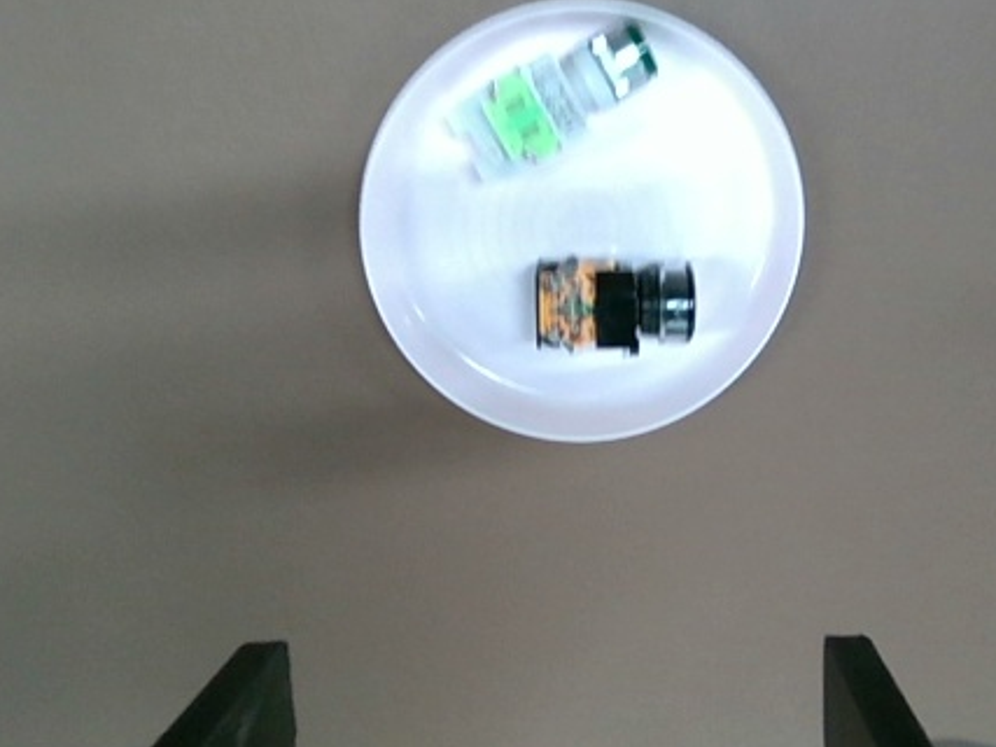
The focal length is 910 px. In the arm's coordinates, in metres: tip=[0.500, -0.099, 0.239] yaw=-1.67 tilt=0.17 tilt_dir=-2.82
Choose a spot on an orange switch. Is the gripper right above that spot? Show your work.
Orange switch: pixel (612, 306)
Spot straight below the gripper: (546, 329)
Offset right in the picture: about 0.027 m
Offset up in the picture: about 0.010 m
Picture right, in the arm's axes = (cos(yaw), sin(yaw)) = (cos(-1.67), sin(-1.67)) = (-0.099, -0.995)
Picture up, in the arm's axes = (-sin(yaw), cos(yaw)) = (0.995, -0.099)
Move = offset right * picture right + offset up * picture up = 0.027 * (-0.099, -0.995) + 0.010 * (0.995, -0.099) = (0.007, -0.028) m
New position = tip + move = (0.500, -0.099) + (0.007, -0.028) = (0.507, -0.127) m
Length of the move = sqrt(0.007^2 + (-0.028)^2) = 0.029 m
Lined up (within 0.02 m)? 0.029 >= 0.02, so no
